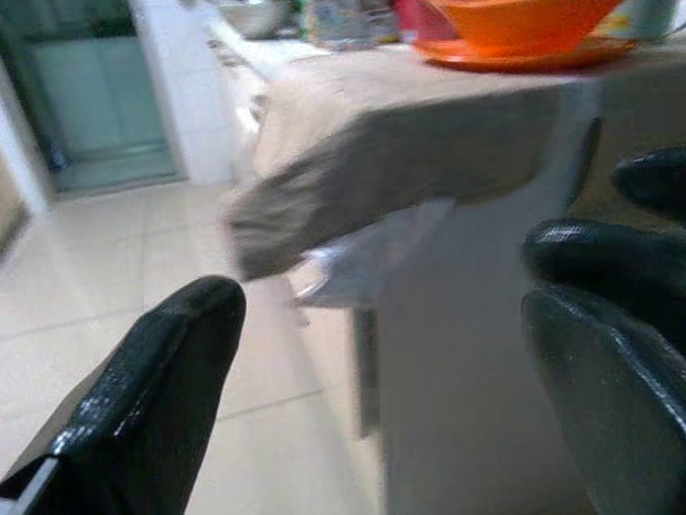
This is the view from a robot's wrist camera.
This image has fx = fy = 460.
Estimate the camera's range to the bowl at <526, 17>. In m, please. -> 0.376
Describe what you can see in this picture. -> Your dark gripper fingers are in front of a cloth-covered table with an orange bowl and other items on top, in a room with a pale tiled floor and a doorway in the background.
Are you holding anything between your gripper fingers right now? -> No, nothing is held.
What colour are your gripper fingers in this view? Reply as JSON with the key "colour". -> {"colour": "black"}
